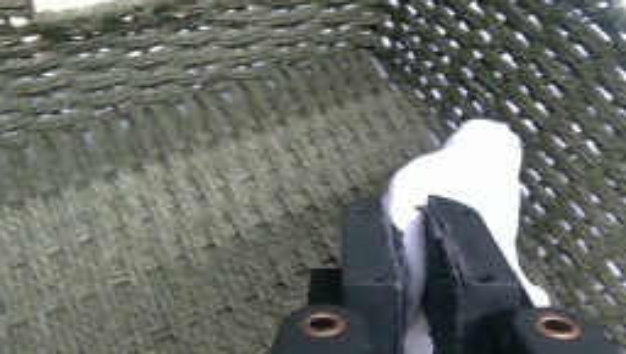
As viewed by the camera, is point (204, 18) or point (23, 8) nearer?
point (23, 8)

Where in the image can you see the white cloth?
[478,164]

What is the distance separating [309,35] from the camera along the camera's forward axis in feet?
0.934

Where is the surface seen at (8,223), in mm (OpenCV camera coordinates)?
(-127, 20, 231)

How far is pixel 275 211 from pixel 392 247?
0.160 metres

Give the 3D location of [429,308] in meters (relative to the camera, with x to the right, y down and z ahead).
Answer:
(0.020, 0.023, 0.090)

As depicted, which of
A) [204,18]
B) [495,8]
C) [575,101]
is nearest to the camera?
[575,101]

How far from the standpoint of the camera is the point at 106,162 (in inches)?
9.91

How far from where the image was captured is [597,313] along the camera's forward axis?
21.7 centimetres

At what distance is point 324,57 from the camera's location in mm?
303

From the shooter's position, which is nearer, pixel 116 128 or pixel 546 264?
pixel 546 264

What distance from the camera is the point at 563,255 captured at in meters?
0.228

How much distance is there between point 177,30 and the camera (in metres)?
0.248

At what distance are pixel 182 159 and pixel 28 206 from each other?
67 mm

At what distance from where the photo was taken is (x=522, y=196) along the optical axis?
240 millimetres

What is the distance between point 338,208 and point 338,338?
18.4 cm

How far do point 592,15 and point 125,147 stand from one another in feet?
0.674

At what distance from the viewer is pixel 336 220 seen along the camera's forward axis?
244mm
